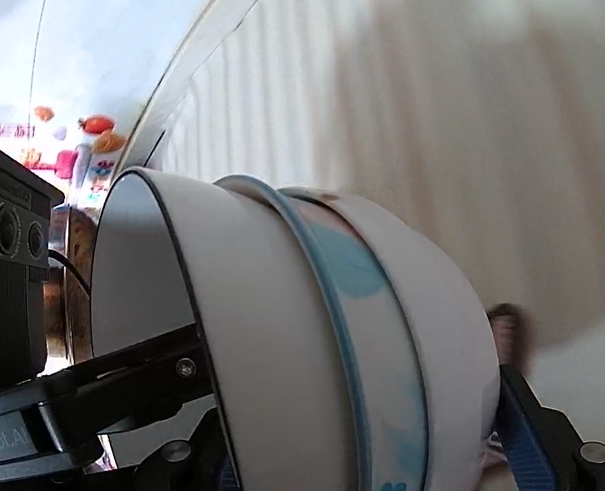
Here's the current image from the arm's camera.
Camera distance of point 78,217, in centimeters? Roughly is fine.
Depth: 58 cm.
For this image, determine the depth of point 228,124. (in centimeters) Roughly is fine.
Maybe 40 cm.
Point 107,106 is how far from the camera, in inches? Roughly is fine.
Point 107,106 sits about 21 in away.
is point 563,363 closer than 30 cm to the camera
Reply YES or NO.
YES.
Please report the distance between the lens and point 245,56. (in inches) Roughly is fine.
Approximately 15 in.
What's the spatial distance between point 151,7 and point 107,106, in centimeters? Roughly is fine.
Best guess: 21 cm.
